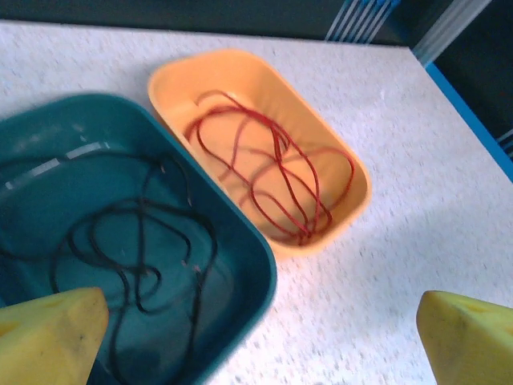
Question: Determine the lateral and vertical displacement of the end effector required to align it with the orange oval plastic tray located at (232, 79) in the tool frame. In inches, please.
Answer: left: 1.5 and up: 0.8

Question: In this wrist-cam shot, is the deep teal plastic tray located at (232, 281) on the left or the right side of the fingers?
Answer: left

Question: Where along the depth axis is the orange oval plastic tray located at (232, 79), counting from the camera (inches)? Digits only.
Answer: 15.7

Question: Ignoring left-right and up-down, how far ahead of the fingers along the gripper's pointing direction is the deep teal plastic tray located at (232, 281) (inches)? Digits only.
Answer: 6.1

